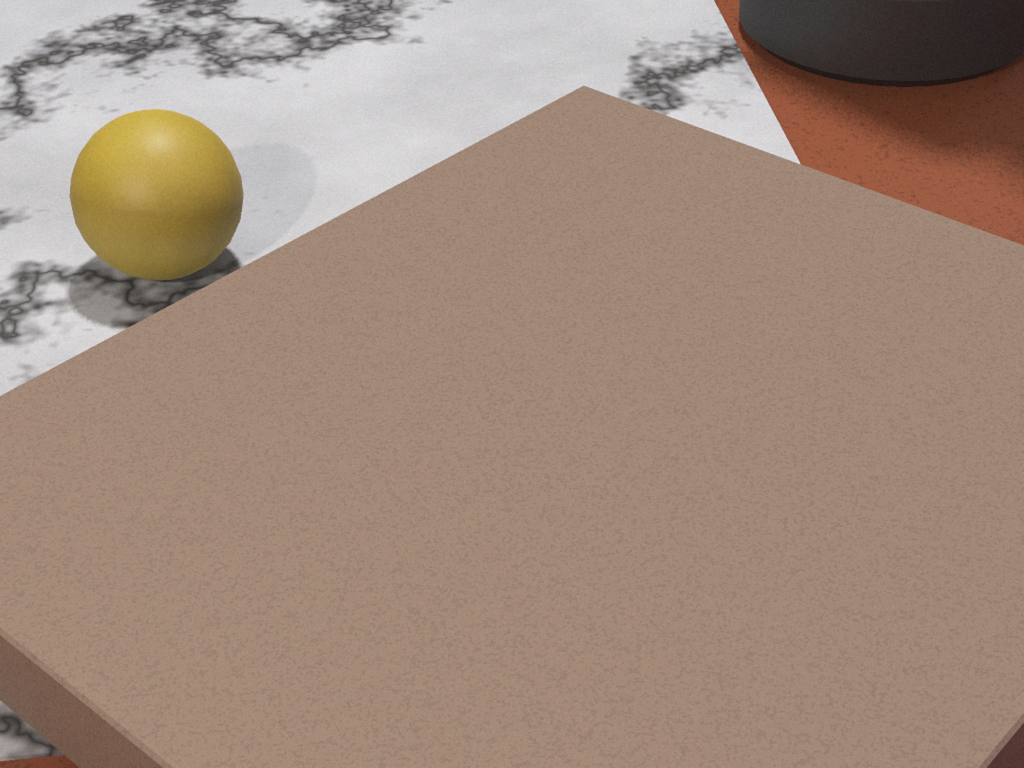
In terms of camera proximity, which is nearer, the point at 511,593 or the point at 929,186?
the point at 511,593

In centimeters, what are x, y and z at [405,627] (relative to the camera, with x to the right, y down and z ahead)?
(-1.9, 4.4, 29.2)

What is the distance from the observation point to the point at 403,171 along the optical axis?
48.1 cm

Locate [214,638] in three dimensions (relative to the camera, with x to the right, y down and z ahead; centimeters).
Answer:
(-5.4, 4.6, 29.0)

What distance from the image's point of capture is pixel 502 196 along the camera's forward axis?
1.372 feet

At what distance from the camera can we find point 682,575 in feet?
0.989

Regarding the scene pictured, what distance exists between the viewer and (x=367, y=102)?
519 mm

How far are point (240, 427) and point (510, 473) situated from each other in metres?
0.059

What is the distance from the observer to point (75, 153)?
494mm

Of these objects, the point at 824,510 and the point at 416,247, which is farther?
the point at 416,247

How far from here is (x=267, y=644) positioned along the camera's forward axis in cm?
28.9

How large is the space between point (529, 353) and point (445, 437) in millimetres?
35

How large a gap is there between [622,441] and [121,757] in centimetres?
11.9

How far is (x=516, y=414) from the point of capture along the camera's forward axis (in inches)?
13.49

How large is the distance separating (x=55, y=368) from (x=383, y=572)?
4.06 inches

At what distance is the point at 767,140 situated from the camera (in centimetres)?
49.3

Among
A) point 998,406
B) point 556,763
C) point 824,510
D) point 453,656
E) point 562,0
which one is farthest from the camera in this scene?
point 562,0

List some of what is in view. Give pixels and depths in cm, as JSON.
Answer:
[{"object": "ball", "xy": [156, 194], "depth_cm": 40.4}]
